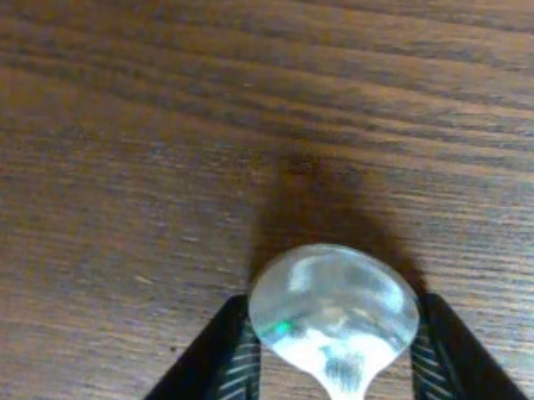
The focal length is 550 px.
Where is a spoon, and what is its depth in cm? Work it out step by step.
Location: (333, 305)
Edges: (285, 255), (381, 368)
Apparent span = √((381 − 285)² + (368 − 255)²) = 148 px
True span ≈ 2.5 cm
Distance = focal length × true span ÷ apparent span = 550 × 2.5 ÷ 148 = 9.3 cm
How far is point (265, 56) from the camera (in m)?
0.088
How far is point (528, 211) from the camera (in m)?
0.092
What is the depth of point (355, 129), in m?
0.090
